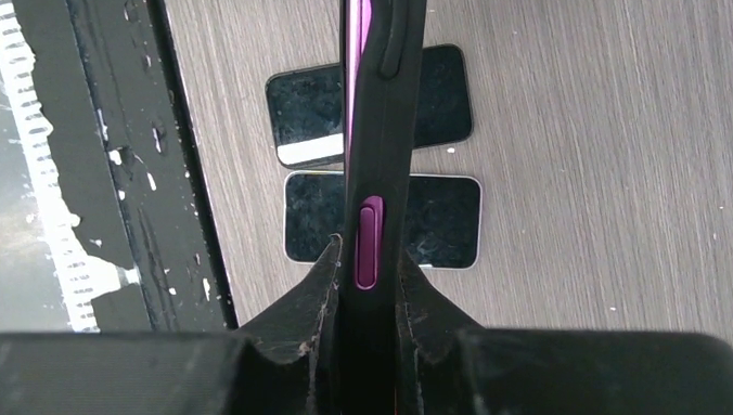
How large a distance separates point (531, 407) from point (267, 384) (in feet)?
0.088

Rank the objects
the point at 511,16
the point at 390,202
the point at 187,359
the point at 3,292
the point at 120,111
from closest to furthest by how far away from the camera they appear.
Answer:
1. the point at 187,359
2. the point at 390,202
3. the point at 511,16
4. the point at 120,111
5. the point at 3,292

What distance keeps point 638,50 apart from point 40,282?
49.7 centimetres

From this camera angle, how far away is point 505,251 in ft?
1.165

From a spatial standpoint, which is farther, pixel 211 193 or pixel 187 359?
pixel 211 193

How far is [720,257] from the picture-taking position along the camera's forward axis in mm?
342

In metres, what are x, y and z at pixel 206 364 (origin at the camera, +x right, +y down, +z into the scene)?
(-0.012, 0.012, 0.036)

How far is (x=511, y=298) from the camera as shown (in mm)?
359

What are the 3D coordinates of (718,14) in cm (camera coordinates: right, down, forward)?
(25.1, -13.8, 32.2)

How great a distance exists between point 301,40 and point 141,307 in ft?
0.808

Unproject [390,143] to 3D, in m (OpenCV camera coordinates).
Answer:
(0.005, -0.012, 0.089)

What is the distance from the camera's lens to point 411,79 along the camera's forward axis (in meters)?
0.087

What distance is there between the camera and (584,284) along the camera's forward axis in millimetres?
353

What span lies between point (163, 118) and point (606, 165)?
0.338 m

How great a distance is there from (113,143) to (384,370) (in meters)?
0.347

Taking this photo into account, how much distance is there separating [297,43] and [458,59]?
11.9 centimetres

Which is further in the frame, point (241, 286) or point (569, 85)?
point (241, 286)

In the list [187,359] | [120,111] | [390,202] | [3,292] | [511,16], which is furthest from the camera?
[3,292]

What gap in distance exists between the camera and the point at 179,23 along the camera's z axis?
353 mm

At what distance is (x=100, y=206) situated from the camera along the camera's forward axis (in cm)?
37.4

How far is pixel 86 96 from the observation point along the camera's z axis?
363mm

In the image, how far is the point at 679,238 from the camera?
13.51 inches

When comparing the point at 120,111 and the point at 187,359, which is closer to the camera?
the point at 187,359
